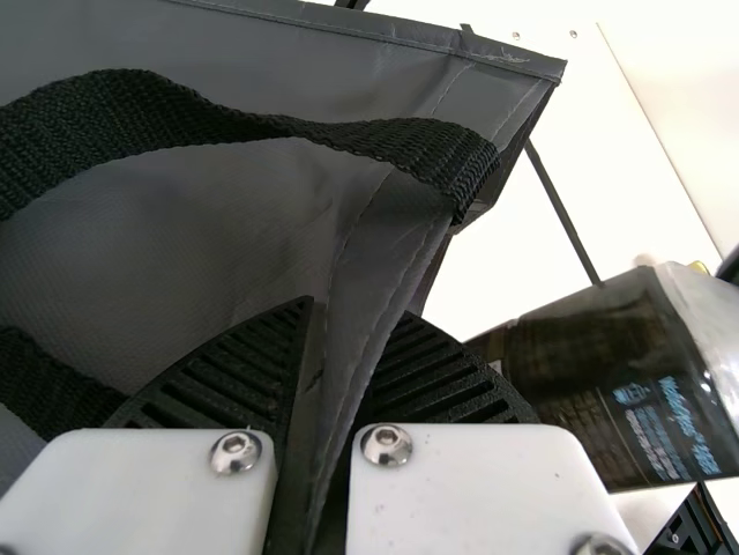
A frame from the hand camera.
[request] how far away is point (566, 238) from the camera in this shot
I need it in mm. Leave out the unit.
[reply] 518
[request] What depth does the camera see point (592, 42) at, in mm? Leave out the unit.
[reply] 686
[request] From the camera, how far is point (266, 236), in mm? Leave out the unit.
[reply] 192
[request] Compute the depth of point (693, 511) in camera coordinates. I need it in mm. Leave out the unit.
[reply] 481
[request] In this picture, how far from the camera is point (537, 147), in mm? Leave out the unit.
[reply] 545
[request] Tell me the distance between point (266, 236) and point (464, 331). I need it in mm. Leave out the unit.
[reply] 267
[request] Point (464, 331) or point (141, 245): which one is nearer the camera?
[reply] point (141, 245)
